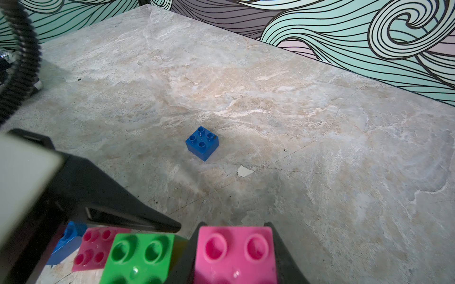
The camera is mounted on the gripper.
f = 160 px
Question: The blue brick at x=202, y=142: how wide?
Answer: 1.4 inches

